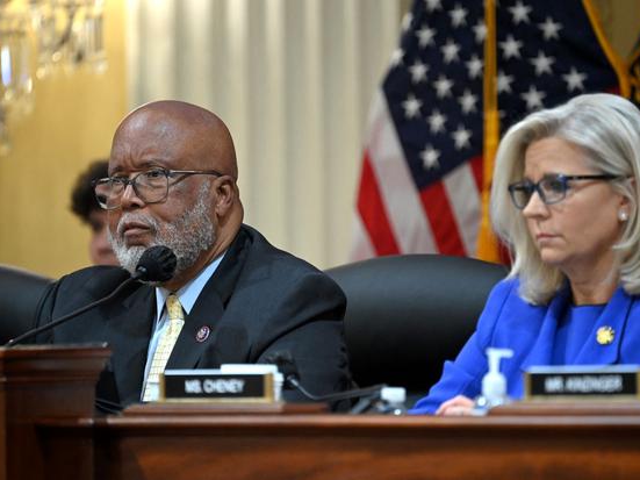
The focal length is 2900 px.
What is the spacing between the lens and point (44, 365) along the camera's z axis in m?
4.39

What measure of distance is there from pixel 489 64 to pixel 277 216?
2059mm

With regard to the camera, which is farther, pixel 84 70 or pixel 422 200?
pixel 84 70

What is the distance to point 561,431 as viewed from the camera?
3871 mm

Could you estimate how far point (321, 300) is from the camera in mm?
6664

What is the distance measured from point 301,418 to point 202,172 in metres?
2.80

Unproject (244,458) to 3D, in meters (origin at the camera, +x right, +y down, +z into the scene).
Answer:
(-0.11, 0.32, 4.23)

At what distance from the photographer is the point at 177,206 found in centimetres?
684

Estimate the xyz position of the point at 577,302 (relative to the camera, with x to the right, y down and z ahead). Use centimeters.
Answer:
(55, 13, 616)

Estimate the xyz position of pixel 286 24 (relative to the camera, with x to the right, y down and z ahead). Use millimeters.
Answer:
(-140, -895, 12070)

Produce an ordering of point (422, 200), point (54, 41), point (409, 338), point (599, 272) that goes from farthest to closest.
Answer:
point (54, 41), point (422, 200), point (409, 338), point (599, 272)

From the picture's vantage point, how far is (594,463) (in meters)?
3.85

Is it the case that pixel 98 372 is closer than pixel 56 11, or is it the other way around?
pixel 98 372

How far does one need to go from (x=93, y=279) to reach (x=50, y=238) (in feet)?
23.1

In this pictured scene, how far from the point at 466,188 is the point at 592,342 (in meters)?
4.64

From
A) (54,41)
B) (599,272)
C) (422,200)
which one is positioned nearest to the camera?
(599,272)

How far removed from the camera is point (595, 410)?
3.89m

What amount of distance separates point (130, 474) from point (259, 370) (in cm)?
27

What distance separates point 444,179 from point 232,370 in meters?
6.07

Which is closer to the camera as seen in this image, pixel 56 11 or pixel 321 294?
pixel 321 294

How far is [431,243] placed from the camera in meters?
10.6

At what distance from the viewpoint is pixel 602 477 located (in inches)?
151

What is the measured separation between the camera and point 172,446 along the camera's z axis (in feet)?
14.2
